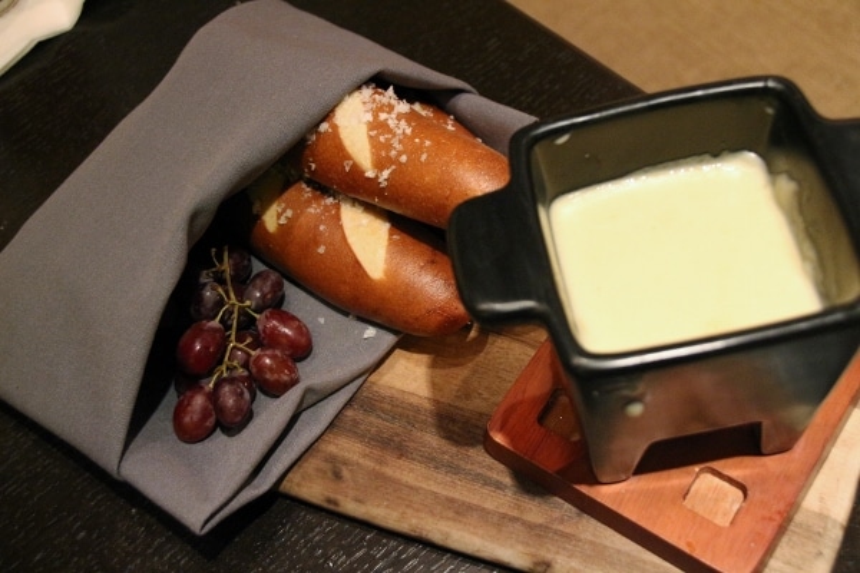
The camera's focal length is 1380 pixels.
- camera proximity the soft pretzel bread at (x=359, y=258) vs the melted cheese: the melted cheese
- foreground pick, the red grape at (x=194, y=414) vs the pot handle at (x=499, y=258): the pot handle
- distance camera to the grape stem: 574 mm
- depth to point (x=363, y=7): 730 mm
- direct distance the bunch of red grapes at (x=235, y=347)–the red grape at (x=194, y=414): 35 mm
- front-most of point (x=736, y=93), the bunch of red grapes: point (x=736, y=93)
